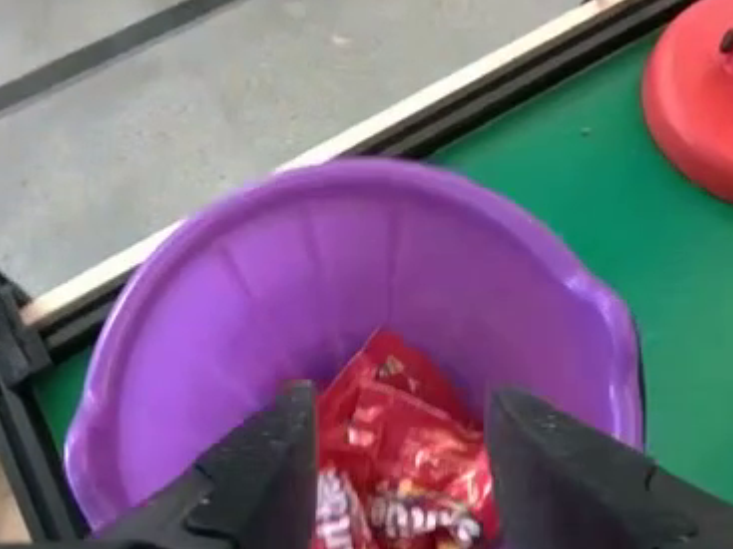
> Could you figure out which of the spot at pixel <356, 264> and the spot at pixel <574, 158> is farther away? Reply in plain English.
the spot at pixel <574, 158>
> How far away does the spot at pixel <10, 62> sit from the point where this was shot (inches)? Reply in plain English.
Roughly 60.7 inches from the viewpoint.
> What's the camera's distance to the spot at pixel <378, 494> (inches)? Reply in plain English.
Looks like 10.0 inches.
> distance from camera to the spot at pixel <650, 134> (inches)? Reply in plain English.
15.2 inches or so.
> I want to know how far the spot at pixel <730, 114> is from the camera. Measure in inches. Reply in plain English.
Its depth is about 14.1 inches.
